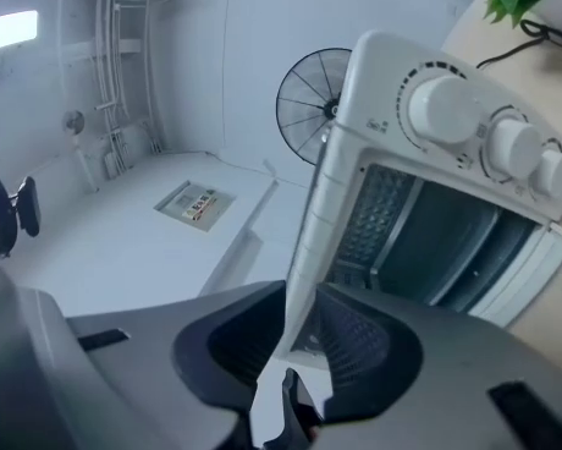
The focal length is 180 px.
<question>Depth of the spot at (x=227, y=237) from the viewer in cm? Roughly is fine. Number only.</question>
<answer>128</answer>
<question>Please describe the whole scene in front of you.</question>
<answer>My dark gripper fingers are at the bottom of a tilted view, close to a white countertop oven with round dials and a see-through front. Behind it is a pale room with a round black wire-frame object that looks like a fan, a sign on a white surface, and pipes or conduits along the wall. A bit of green foliage and a dark cable show at the upper right.</answer>
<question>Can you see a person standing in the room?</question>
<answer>No, there is no person in view.</answer>
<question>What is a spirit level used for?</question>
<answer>A spirit level is used to check whether a surface is perfectly horizontal or vertical.</answer>
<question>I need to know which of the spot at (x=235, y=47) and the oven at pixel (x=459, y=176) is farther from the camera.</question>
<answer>spot at (x=235, y=47)</answer>
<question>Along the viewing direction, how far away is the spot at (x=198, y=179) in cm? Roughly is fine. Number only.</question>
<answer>171</answer>
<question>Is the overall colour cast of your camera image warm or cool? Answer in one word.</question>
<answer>Cool</answer>
